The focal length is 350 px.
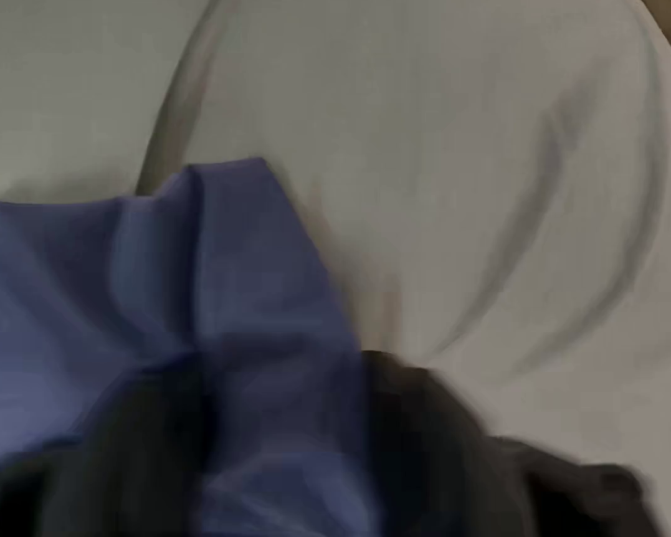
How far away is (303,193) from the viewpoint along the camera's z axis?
11.8cm

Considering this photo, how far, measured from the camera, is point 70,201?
110mm

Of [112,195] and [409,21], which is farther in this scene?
[409,21]

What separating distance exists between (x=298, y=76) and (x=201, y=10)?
0.07m

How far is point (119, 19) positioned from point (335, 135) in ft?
0.44

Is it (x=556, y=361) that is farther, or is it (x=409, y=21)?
(x=409, y=21)

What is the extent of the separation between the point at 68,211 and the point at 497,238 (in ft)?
0.53

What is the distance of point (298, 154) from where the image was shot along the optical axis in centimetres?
12.0

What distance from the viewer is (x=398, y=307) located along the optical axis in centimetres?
11.4

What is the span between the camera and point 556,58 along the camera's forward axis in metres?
0.14

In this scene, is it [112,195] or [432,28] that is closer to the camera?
[112,195]

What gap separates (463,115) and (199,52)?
0.380 feet

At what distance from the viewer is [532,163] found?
12.8cm

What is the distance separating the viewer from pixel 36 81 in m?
0.12

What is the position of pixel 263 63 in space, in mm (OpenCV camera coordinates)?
(-28, -84, 126)

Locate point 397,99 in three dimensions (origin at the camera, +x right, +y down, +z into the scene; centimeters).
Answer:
(2.6, -6.5, 12.7)

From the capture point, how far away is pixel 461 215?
12.1 cm

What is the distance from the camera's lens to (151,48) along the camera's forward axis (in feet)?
0.41

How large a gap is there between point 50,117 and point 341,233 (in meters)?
0.14

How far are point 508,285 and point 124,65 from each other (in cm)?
18.4

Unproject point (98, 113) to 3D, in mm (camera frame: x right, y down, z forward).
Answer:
(-100, -64, 117)
